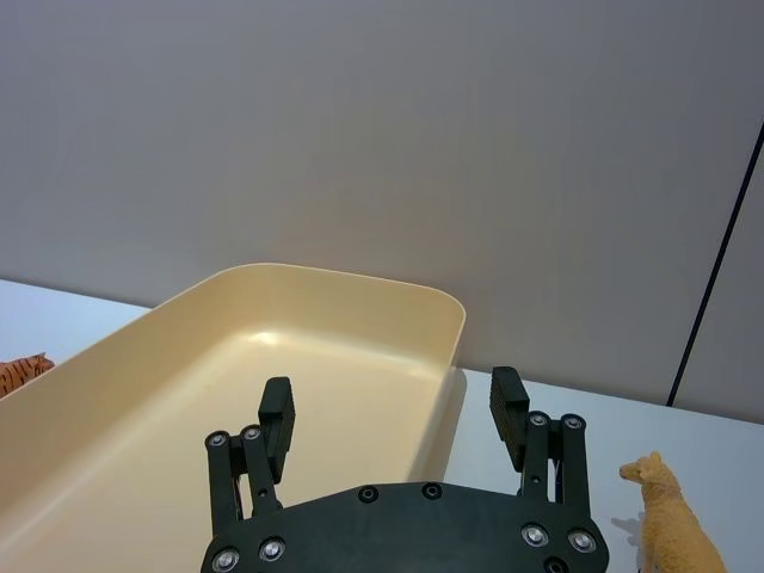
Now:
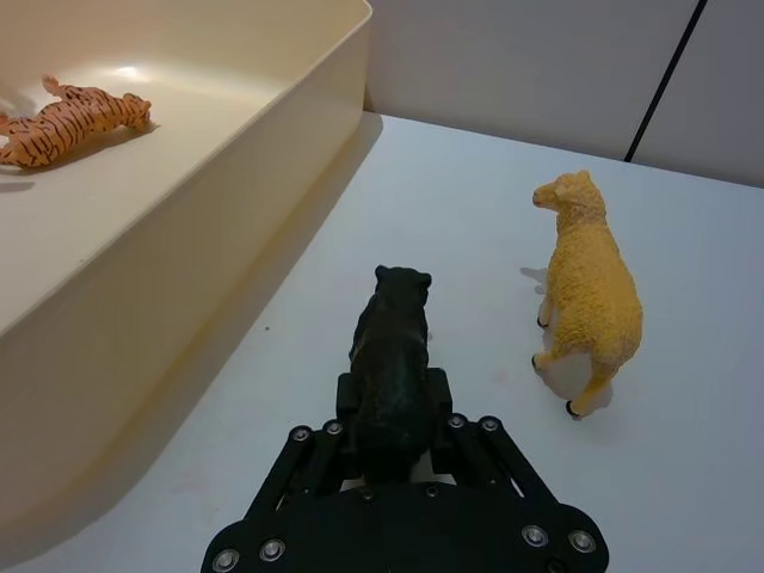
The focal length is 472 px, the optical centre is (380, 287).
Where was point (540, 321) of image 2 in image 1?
[640, 571]
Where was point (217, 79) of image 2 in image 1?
[332, 341]
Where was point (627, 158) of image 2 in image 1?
[669, 402]
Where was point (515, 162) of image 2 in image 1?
[580, 411]
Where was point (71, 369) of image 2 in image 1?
out of view
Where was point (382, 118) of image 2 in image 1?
[464, 372]
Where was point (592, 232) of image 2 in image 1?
[675, 507]
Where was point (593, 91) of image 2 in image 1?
[634, 355]
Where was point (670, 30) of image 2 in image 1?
[685, 318]
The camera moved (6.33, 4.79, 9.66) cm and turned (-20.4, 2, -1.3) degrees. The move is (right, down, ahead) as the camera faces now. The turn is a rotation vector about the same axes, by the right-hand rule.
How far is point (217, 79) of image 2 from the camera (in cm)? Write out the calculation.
Match in image 1: (332, 341)
Lens distortion: small
Without the rotation = (332, 341) rotated by (20.4, -2, 1.3) degrees = (314, 169)
Parallax in x = 314 − 217 = 97 px
Pixels from centre = 314 − 380 = -66 px
Depth = (focal length × move right − pixels from centre × move ahead) ÷ parallax = (472 × 6.33 − (-66) × 9.66) ÷ 97 = (2987.76 − (-637.56)) ÷ 97 = 3625.32 ÷ 97 = 37.4 cm
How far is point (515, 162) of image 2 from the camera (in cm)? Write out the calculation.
Match in image 1: (580, 411)
Lens distortion: small
Without the rotation = (580, 411) rotated by (20.4, -2, 1.3) degrees = (554, 244)
Parallax in y = 244 − 162 = 82 px
Pixels from centre = 244 − 287 = -43 px
Depth = (focal length × move down − pixels from centre × move ahead) ÷ parallax = (472 × 4.79 − (-43) × 9.66) ÷ 82 = (2260.88 − (-415.38)) ÷ 82 = 2676.26 ÷ 82 = 32.6 cm
